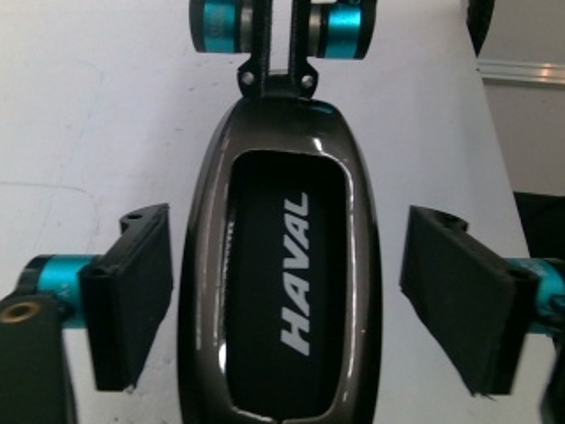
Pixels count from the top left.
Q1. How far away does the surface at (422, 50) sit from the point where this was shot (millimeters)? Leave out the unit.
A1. 323

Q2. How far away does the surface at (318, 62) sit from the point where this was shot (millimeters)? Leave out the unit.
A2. 318

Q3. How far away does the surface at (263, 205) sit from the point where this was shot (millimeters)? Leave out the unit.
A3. 83

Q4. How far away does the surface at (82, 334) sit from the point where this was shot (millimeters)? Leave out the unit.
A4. 209

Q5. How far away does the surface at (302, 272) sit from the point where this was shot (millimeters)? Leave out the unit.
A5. 80

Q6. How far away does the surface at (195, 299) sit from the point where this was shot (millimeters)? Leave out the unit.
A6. 73

